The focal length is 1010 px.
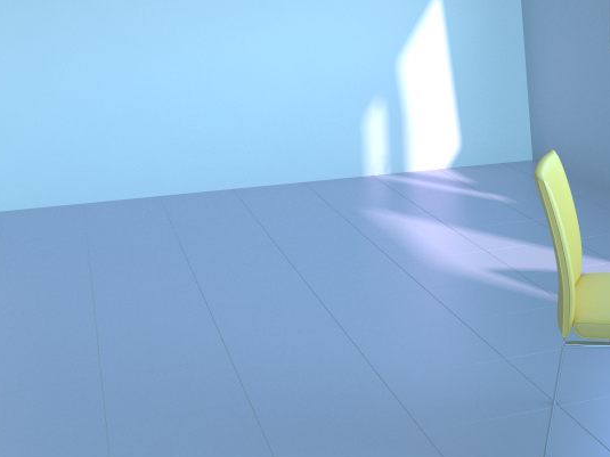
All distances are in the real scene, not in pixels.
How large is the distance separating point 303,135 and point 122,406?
9.27 feet

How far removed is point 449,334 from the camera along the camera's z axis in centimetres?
326

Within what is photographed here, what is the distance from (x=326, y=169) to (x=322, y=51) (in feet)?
2.12

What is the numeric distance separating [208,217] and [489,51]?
6.32 ft

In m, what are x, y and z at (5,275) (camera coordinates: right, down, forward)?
(-1.21, 0.18, 4.24)

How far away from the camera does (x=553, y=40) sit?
5.34 meters

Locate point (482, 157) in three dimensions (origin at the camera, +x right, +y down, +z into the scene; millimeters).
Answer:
(1021, -405, 5736)

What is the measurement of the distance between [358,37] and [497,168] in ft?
3.53

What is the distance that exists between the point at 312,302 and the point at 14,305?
111 cm

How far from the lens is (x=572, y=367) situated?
2.94m

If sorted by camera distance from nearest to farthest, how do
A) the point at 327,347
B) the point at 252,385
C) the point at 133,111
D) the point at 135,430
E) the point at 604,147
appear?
the point at 135,430
the point at 252,385
the point at 327,347
the point at 604,147
the point at 133,111

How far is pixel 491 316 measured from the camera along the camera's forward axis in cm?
340

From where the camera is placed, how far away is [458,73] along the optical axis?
18.5 ft

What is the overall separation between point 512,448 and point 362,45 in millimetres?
3375

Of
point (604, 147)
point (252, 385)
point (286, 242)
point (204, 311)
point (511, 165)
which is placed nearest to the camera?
point (252, 385)

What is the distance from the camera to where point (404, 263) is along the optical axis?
13.2 ft

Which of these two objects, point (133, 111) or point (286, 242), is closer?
point (286, 242)

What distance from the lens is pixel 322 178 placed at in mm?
5597

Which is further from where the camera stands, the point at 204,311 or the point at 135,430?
the point at 204,311

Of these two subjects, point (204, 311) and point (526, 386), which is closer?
point (526, 386)

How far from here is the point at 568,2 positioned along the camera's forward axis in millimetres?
5121

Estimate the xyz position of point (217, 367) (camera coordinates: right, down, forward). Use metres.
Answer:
(-0.26, 0.42, 3.14)

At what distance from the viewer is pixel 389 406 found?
279cm
